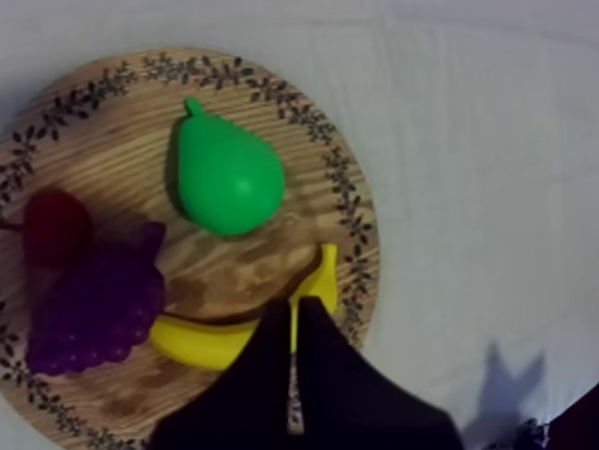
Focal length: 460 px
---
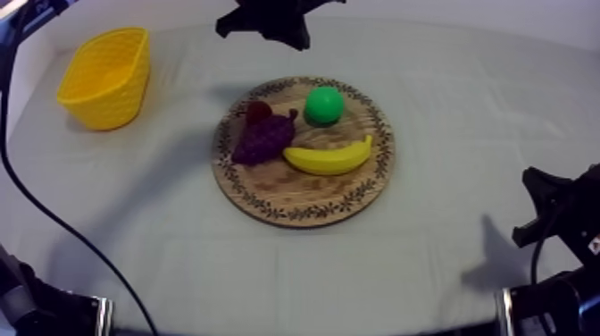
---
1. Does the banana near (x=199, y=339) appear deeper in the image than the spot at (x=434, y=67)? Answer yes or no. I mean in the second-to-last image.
No
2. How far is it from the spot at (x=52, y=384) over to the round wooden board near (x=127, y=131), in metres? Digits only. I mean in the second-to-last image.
0.19
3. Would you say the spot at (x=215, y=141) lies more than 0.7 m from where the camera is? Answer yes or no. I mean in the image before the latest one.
No
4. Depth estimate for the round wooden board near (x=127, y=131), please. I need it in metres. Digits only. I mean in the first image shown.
0.31
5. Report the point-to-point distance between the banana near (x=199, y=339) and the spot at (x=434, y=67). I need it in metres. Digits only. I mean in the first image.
0.33
